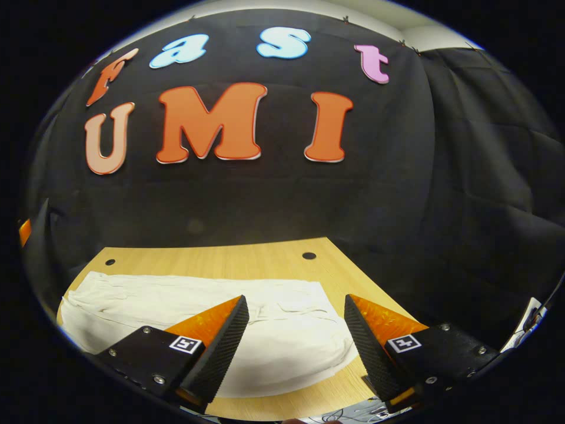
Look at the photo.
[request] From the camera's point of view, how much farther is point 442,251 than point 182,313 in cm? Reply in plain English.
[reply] Close to 30.7 centimeters.
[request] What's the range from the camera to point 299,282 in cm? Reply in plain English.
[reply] About 49.6 centimeters from the camera.
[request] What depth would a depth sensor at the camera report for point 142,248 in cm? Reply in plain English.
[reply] 65.7 centimeters from the camera.
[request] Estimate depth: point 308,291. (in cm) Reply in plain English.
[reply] The camera is 46.5 centimeters from point 308,291.
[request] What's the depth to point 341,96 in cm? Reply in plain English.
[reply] Estimated at 60.1 centimeters.
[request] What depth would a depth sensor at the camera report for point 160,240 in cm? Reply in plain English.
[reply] 67.6 centimeters from the camera.
